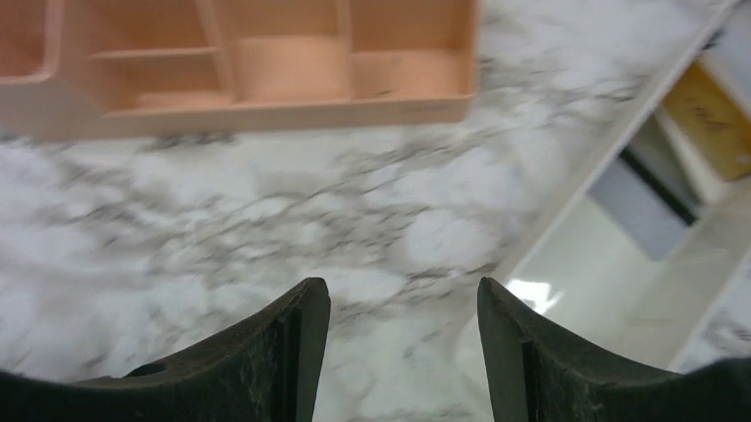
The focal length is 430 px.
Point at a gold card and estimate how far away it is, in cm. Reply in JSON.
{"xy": [714, 122], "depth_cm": 29.8}
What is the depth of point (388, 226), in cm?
31.4
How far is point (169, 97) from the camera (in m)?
0.305
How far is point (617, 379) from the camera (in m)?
0.062
